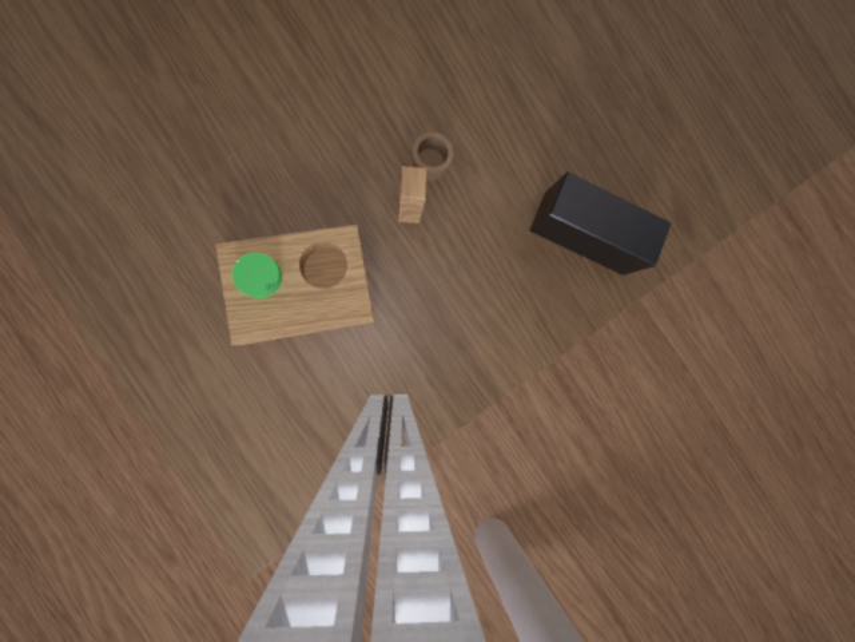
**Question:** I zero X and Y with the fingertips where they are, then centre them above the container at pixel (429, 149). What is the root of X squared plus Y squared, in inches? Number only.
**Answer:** 7

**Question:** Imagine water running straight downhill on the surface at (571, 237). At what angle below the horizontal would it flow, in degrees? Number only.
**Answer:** 90

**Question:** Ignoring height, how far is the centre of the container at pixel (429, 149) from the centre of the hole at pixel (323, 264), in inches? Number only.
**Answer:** 5

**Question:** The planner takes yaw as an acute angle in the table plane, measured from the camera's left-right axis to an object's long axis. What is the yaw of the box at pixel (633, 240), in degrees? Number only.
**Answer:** 23

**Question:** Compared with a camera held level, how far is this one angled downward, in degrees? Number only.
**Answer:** 82

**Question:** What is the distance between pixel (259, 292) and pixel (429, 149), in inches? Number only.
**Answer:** 7

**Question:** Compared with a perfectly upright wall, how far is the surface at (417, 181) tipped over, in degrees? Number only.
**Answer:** 90

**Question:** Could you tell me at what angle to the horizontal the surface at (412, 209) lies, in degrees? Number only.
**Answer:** 90

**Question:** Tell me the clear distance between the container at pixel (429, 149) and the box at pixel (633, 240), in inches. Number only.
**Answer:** 3

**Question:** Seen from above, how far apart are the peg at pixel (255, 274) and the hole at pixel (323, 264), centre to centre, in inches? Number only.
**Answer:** 2

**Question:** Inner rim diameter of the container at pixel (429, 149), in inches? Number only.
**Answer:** 1

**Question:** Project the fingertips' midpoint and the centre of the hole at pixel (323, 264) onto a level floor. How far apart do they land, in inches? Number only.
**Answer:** 4

